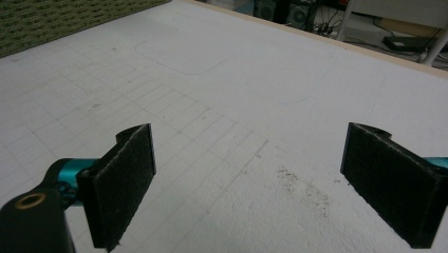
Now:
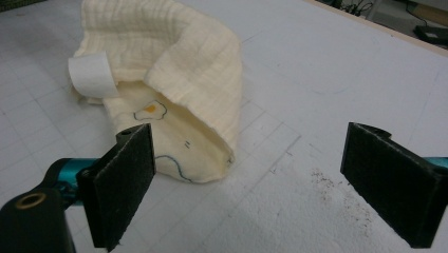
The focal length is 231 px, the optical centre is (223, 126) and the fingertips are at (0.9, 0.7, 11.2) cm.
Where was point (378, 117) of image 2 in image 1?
[335, 118]
